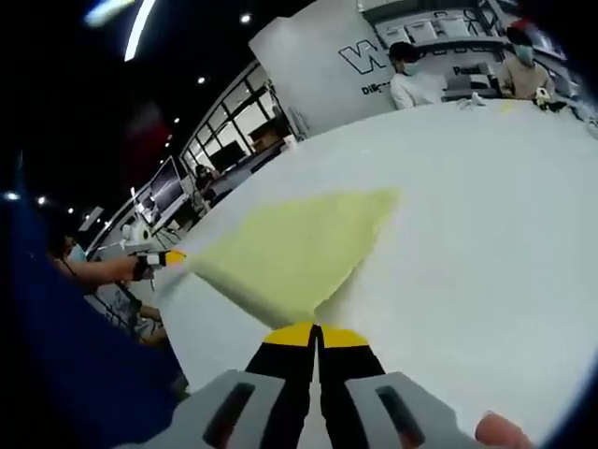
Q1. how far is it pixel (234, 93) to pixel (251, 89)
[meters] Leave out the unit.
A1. 0.51

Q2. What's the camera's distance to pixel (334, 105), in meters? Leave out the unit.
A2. 2.40

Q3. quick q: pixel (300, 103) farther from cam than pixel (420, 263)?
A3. yep

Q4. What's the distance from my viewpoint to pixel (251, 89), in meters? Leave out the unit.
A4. 3.20

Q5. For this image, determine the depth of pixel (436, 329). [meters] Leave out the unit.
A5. 0.11

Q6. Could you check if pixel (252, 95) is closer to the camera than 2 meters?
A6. nope

